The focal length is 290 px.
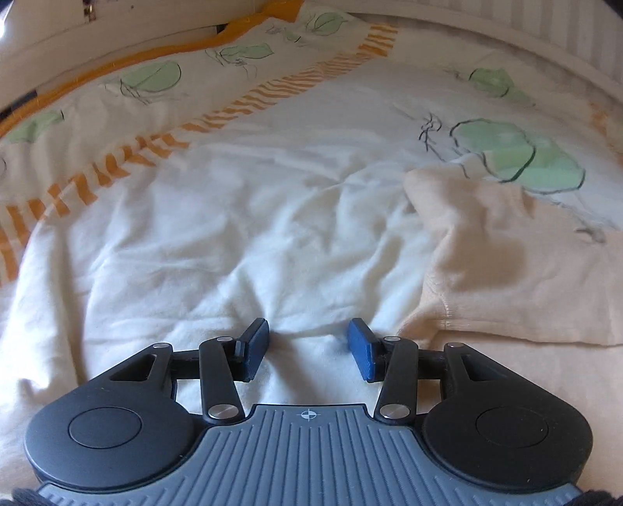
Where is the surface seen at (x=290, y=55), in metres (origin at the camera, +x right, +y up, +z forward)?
(-0.045, 0.514, 0.596)

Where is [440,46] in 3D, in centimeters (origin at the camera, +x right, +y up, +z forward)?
(42.9, 69.3, 67.3)

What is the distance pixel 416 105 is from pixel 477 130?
113mm

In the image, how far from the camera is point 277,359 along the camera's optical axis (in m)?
0.14

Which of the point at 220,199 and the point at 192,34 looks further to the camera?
the point at 192,34

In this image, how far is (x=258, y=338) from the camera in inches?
4.78

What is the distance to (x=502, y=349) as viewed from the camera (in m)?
0.12

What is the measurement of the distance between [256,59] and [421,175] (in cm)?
55.5

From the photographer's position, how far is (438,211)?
0.586 ft

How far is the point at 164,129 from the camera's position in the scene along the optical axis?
0.35m

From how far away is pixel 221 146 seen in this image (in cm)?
30.1

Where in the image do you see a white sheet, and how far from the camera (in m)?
(219,234), 0.198 m

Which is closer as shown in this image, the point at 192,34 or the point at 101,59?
the point at 101,59

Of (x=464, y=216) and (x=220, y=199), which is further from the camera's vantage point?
(x=220, y=199)

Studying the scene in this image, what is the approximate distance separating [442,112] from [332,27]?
2.281 ft

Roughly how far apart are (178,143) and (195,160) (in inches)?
2.69

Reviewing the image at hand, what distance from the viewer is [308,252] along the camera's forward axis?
184 millimetres

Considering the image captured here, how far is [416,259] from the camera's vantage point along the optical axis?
0.589 ft
